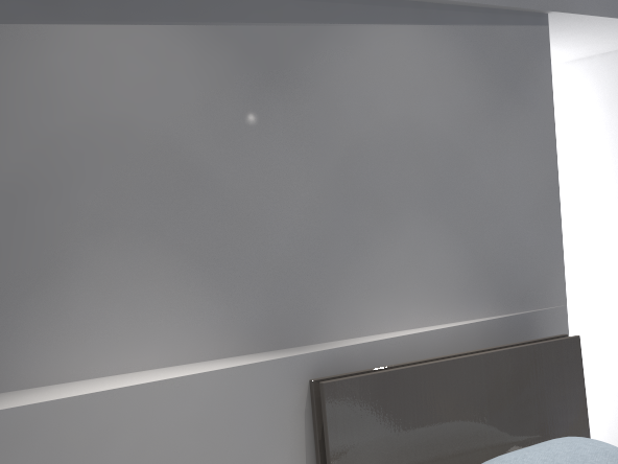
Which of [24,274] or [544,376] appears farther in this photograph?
[544,376]

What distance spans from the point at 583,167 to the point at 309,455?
2.51m

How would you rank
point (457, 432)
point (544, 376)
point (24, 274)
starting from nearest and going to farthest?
point (24, 274)
point (457, 432)
point (544, 376)

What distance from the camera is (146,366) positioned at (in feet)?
8.62

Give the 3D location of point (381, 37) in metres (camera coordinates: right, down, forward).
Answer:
(0.24, -0.64, 3.03)

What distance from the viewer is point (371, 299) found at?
2989 mm

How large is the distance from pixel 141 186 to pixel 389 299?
2.95 feet

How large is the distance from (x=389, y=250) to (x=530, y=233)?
0.63 meters

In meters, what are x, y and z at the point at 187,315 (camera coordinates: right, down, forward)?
(-0.34, 0.24, 2.69)

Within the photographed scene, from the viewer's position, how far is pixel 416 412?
9.15ft

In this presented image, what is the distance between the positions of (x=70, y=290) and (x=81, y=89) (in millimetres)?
537

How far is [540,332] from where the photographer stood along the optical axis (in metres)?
3.32

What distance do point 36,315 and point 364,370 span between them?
946mm

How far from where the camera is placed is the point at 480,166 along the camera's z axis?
3221 mm

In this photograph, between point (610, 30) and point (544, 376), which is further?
point (610, 30)

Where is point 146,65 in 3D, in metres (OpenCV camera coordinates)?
(-0.45, -0.47, 2.64)

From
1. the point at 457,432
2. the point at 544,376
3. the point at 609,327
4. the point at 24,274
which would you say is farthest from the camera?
the point at 609,327

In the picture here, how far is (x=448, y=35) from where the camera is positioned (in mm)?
3163

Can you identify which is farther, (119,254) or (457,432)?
(457,432)

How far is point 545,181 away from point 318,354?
1.19m

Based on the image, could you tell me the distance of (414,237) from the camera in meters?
3.08

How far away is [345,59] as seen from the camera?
296cm

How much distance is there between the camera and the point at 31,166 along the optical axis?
2.49 meters
